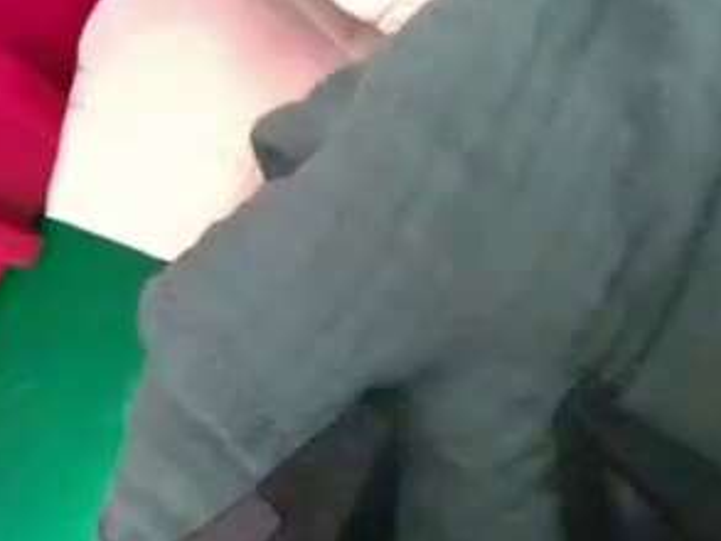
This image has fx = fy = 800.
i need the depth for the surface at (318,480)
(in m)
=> Somewhere near 0.08 m.
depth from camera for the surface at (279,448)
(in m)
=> 0.10 m from the camera.
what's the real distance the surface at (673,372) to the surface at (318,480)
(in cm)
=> It comes to 5 cm.
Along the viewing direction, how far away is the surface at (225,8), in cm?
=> About 13 cm.
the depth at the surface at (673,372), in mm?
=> Around 98 mm.
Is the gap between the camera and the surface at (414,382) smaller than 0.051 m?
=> No
